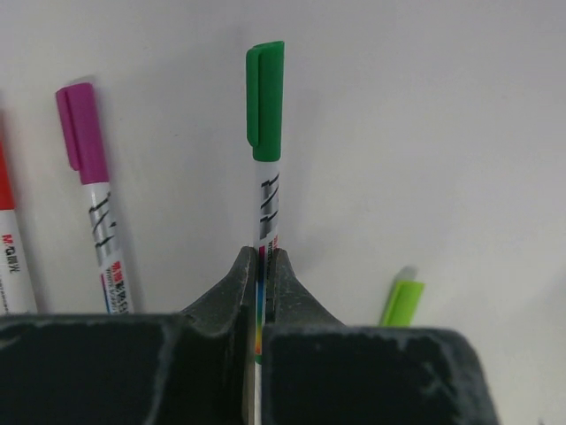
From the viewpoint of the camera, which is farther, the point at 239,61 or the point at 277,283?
the point at 239,61

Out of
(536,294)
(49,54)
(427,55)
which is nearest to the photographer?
(49,54)

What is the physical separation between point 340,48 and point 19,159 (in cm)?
15.9

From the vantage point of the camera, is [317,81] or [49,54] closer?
[49,54]

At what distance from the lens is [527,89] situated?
22.7 cm

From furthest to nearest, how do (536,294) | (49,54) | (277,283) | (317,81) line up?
(536,294)
(317,81)
(49,54)
(277,283)

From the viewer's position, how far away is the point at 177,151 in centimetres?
15.8

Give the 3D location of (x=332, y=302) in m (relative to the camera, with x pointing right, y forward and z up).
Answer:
(0.027, 0.184, -0.046)

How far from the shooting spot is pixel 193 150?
6.32 inches

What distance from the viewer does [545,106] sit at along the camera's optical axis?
9.16 inches

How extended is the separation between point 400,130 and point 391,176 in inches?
1.06

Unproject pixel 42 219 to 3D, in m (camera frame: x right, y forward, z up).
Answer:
(-0.099, 0.142, -0.002)

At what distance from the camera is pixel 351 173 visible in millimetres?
186

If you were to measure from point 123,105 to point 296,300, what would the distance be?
0.119 metres

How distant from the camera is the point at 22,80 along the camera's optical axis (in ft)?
0.456

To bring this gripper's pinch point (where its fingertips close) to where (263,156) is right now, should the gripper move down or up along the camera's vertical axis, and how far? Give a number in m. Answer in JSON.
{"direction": "up", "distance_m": 0.040}

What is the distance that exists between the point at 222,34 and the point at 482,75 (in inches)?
6.39

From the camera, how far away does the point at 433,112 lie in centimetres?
20.3

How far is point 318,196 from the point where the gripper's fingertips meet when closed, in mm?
46

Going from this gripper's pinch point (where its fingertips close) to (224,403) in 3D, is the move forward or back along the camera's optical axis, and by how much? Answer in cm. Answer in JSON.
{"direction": "back", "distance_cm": 8.8}

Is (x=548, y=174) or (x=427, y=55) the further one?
(x=548, y=174)

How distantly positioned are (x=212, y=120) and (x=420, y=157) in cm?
12.0

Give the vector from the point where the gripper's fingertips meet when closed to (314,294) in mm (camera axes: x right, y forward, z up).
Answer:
(16, 31, -23)

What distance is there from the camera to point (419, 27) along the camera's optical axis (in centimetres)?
19.9

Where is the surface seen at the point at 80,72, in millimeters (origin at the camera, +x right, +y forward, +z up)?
(-86, 145, 61)

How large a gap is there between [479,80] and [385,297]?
148 millimetres

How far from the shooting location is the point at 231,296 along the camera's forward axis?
9.2cm
